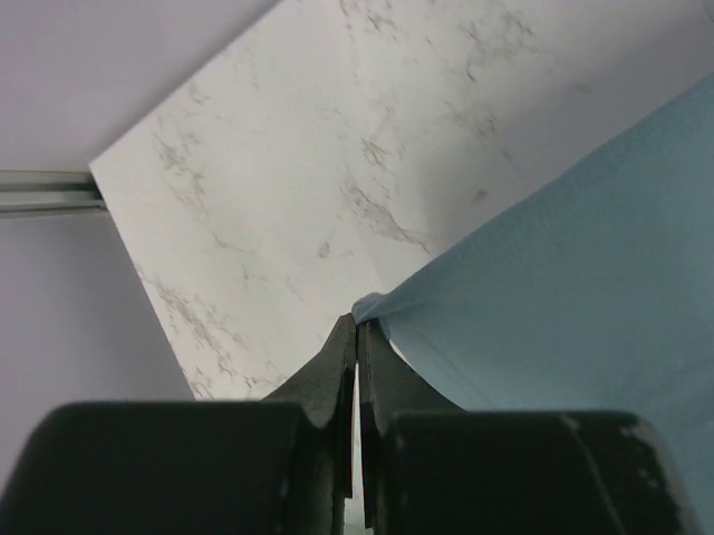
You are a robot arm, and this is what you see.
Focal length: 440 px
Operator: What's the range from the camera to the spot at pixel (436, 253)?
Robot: The spot at pixel (436, 253) sits about 275mm away.
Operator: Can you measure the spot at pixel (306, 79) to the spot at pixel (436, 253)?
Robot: About 143mm.
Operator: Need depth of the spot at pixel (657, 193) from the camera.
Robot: Around 215mm.
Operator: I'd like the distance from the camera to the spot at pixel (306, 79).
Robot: It's 287mm away.
